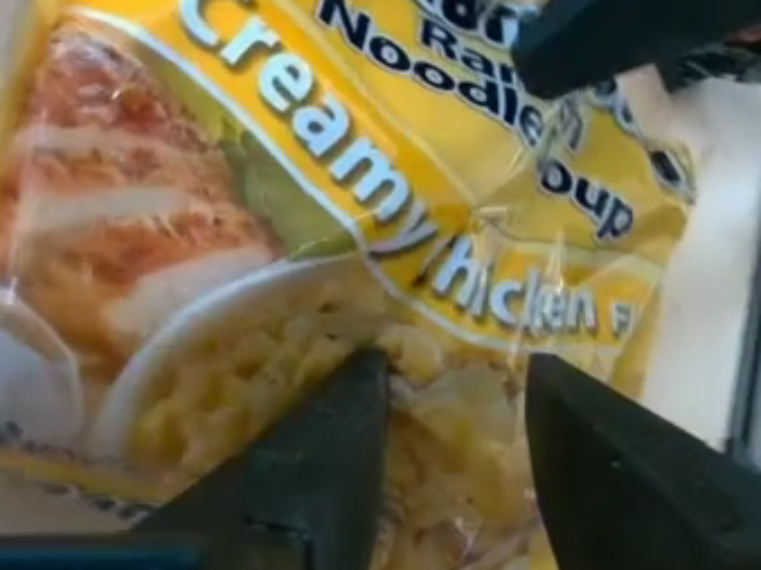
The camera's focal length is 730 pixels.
**Question:** What's the camera's distance to the yellow Maruchan Creamy Chicken packet in centimetres? Digits only.
**Answer:** 8.6

**Question:** Determine, in the wrist camera frame, whether the TCP must shift up or down to point straight at the yellow Maruchan Creamy Chicken packet.
**Answer:** up

**Question:** Give me the side offset to the yellow Maruchan Creamy Chicken packet, measured from the fingertips. (in centimetres)
**Answer:** left by 2.2

